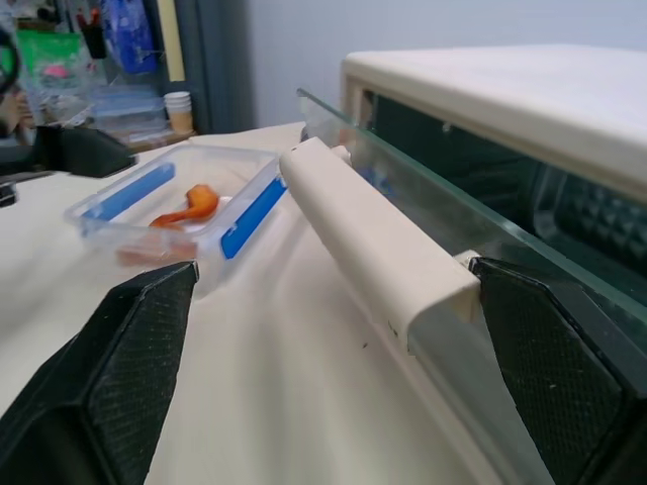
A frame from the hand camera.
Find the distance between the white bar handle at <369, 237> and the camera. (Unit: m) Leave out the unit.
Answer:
0.115
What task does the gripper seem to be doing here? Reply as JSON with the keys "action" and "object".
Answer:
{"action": "opening or closing", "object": "glass door of a white appliance"}
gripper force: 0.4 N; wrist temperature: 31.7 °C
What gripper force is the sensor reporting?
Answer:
0.4 N
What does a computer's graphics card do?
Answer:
It processes and produces the images that are shown on the screen.
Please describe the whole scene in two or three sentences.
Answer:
A black two-fingered gripper is at the white handle of a glass door on a white appliance, and the door is partly open. Beside it on a white table is a clear plastic container with blue clips and an orange item inside. Paper cups, bags and other things are blurred in the background near a pale wall.
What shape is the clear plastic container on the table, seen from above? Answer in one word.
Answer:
Rectangular
